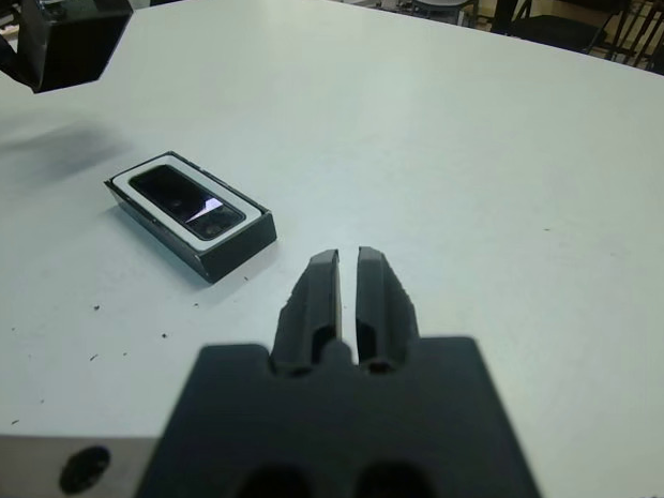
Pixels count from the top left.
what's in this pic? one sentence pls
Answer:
A dark gripper points over a white table where an open black box holds a shiny dark phone-like item in a white insert.
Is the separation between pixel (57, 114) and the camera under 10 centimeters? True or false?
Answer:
False
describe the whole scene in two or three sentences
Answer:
A white tabletop with some small dark specks fills most of the view, with a dark two-finger gripper at the bottom. On the left is an open black box with a white insert and a glossy dark rectangular item inside, and another black box-like piece is at the top left corner. Chairs are partly visible in the background beyond the table.
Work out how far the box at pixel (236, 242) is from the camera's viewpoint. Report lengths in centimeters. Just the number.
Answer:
17.4
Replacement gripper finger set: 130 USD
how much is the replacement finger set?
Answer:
The replacement gripper finger set costs 130 USD.
